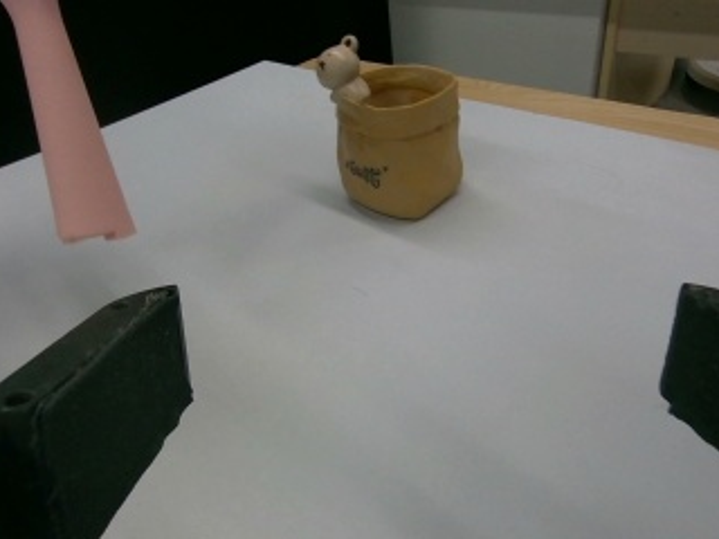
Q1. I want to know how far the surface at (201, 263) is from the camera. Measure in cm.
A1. Looks like 32 cm.

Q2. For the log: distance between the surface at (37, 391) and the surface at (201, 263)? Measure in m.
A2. Approximately 0.27 m.

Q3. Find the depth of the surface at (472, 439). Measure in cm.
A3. The surface at (472, 439) sits about 19 cm away.

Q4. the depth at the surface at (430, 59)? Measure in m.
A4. Maybe 1.55 m.

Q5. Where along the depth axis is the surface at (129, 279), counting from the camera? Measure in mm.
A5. The camera is 320 mm from the surface at (129, 279).

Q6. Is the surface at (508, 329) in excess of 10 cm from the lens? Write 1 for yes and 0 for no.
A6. 1

